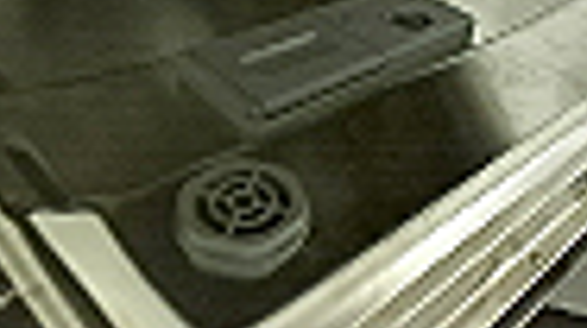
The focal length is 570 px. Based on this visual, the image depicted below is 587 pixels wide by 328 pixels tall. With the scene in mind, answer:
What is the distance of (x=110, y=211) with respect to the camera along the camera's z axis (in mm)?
255

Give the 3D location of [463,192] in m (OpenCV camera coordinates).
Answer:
(0.083, 0.014, 0.269)

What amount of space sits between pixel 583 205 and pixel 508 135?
79 millimetres

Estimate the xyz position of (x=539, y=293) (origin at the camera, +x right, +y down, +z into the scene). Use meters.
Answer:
(0.127, 0.067, 0.281)

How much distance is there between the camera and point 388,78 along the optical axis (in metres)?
0.357

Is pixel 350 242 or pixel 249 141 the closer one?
pixel 350 242

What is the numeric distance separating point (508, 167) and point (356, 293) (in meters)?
0.114

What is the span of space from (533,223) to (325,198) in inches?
5.14

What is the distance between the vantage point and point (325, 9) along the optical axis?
39.4 centimetres

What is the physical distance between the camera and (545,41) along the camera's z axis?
0.382 m

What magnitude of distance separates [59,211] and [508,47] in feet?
0.930

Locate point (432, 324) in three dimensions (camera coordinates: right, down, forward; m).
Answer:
(0.067, 0.077, 0.269)

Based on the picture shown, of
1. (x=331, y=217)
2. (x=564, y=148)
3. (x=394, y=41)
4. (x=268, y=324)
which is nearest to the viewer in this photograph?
(x=268, y=324)

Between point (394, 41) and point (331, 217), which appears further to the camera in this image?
point (394, 41)

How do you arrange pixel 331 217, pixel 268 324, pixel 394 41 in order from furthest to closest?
pixel 394 41 > pixel 331 217 > pixel 268 324

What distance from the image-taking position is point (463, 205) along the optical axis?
0.264 meters

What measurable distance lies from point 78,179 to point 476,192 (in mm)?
191

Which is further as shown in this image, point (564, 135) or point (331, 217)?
point (564, 135)

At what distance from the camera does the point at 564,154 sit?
307 millimetres

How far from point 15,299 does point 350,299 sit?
0.488 ft

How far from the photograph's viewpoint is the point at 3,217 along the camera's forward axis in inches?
10.34

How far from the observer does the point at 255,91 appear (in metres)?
0.329

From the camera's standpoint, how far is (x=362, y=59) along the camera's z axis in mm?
356
